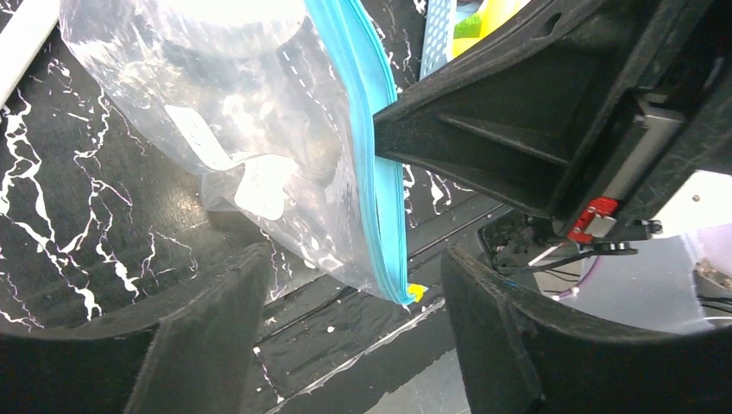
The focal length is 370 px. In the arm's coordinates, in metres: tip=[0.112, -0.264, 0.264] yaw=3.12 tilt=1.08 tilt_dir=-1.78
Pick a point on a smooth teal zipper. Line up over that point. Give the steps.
Smooth teal zipper: pixel (339, 16)
Going straight down, the gripper lands at: (277, 267)
Gap right in the image ≈ -0.019 m, ignoring height (the point only appears right of the landing spot because of the viewpoint)
Gap up in the image ≈ 0.074 m
Image right, in the arm's axes = (cos(yaw), sin(yaw)) = (cos(3.12), sin(3.12)) = (-1.000, 0.022)
Image up, in the arm's axes = (-sin(yaw), cos(yaw)) = (-0.022, -1.000)
Move = gap right × image right + gap up × image up = -0.019 × (-1.000, 0.022) + 0.074 × (-0.022, -1.000) = (0.017, -0.074) m
Target = tip + move = (0.112, -0.264) + (0.017, -0.074) = (0.129, -0.338) m
Distance to move = √(0.017² + (-0.074)²) = 0.076 m
Lined up to begin with (within 0.02 m)? 0.076 ≥ 0.02, so no
